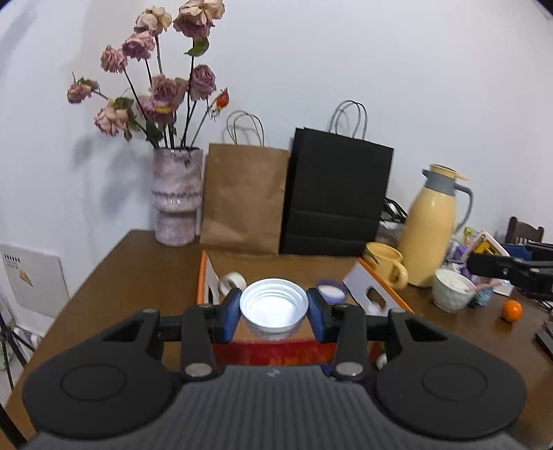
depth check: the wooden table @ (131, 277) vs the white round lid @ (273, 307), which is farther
The wooden table
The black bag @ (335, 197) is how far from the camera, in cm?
62.7 centimetres
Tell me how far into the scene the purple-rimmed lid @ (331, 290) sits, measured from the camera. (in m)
0.517 metres
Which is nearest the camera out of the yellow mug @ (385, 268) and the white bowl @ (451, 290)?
The white bowl
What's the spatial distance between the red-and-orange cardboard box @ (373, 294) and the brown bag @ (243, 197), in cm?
38.4 centimetres
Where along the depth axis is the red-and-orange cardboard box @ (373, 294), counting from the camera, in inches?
18.4 inches
